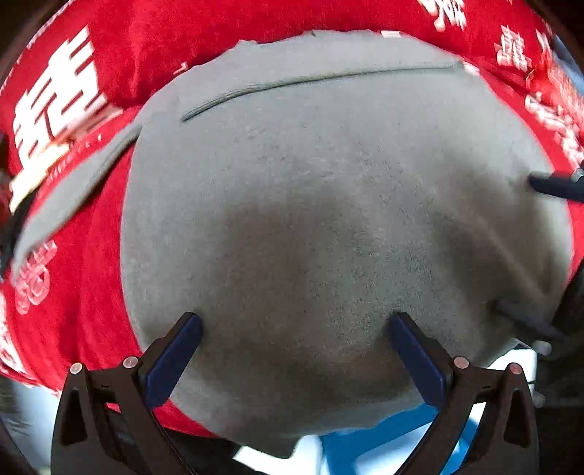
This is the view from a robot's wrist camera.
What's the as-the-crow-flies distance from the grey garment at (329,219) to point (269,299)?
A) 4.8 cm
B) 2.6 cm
A

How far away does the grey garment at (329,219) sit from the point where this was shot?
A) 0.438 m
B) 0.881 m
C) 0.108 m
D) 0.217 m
C

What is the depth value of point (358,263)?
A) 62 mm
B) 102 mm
B

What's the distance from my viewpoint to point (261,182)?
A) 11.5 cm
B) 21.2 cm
A

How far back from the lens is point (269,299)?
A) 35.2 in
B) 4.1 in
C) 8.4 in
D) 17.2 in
B

